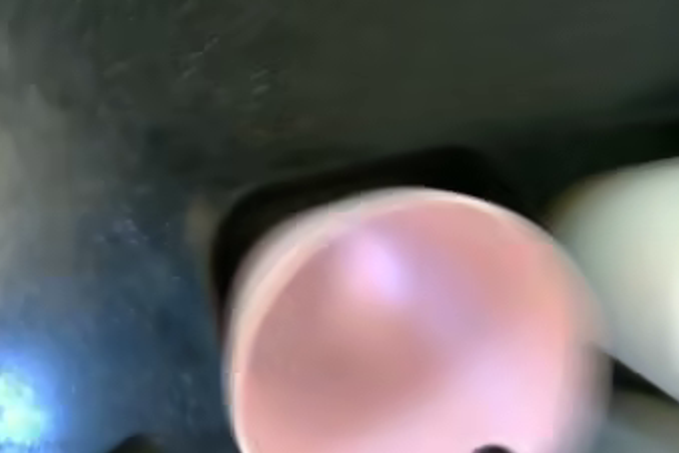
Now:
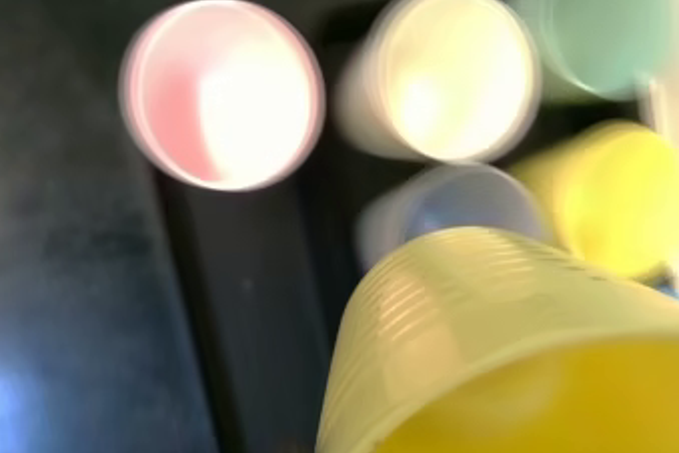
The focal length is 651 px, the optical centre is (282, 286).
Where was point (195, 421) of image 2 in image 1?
out of view
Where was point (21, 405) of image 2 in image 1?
out of view
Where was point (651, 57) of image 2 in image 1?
out of view
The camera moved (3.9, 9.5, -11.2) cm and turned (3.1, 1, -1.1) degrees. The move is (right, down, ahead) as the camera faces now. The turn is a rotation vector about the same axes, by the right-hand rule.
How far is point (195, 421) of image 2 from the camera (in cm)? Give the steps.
Same point in image 1: out of view, so can't triangulate
Depth: about 34.9 cm
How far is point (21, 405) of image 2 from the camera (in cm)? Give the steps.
Same point in image 1: out of view, so can't triangulate
Depth: about 32.5 cm
